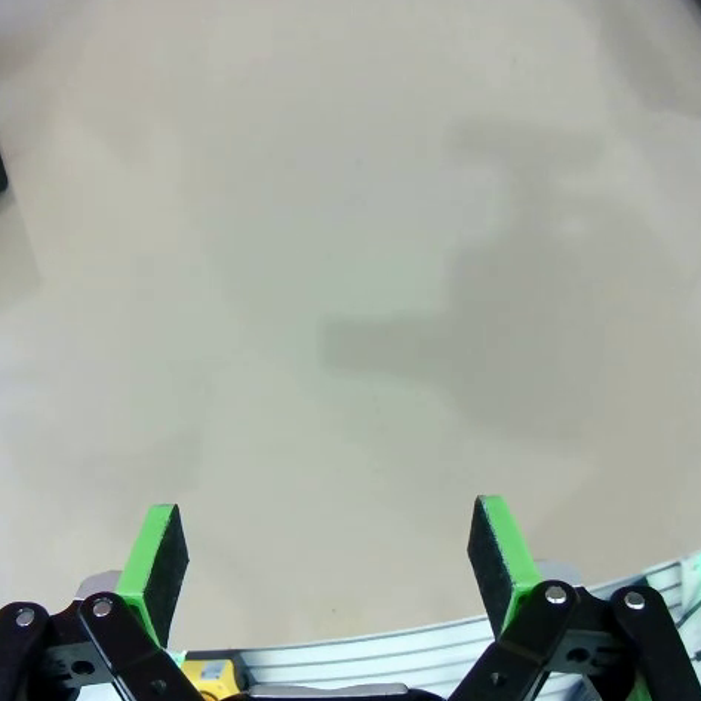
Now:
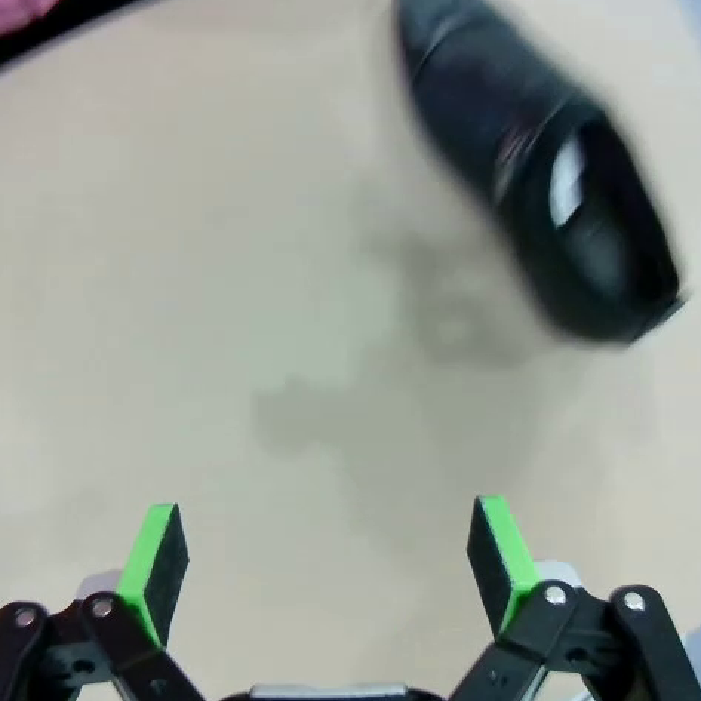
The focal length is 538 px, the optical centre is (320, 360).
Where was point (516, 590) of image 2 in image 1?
on the gripper
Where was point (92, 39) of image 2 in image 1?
out of view
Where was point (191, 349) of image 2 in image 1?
[380, 93]
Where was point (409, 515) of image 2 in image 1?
[628, 281]
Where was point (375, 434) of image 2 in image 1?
[590, 185]
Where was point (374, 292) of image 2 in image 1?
[575, 35]
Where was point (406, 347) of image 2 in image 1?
[615, 92]
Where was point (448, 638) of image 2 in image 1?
[661, 439]
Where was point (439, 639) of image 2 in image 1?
[652, 440]
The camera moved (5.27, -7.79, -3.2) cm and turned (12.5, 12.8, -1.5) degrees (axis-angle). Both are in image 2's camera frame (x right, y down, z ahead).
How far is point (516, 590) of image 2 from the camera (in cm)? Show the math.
Same point in image 1: it moves with the camera, so can't triangulate
Depth ≈ 9.4 cm
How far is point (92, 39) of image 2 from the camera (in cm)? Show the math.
Same point in image 1: out of view, so can't triangulate
Depth ≈ 31.9 cm
